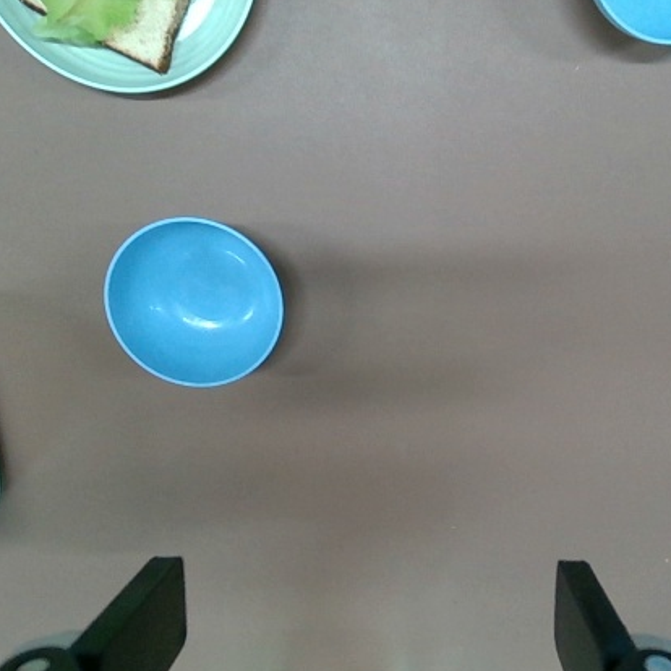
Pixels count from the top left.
The blue bowl at pixel column 193, row 295 is out of line with the gripper, and to fix that it must be moved in the image to the right.
Answer: to be horizontally centred in the photo, the green plate at pixel column 219, row 8 moves right.
The blue bowl at pixel column 193, row 295 is the target; the vertical direction the green plate at pixel column 219, row 8 needs to travel in the image is down.
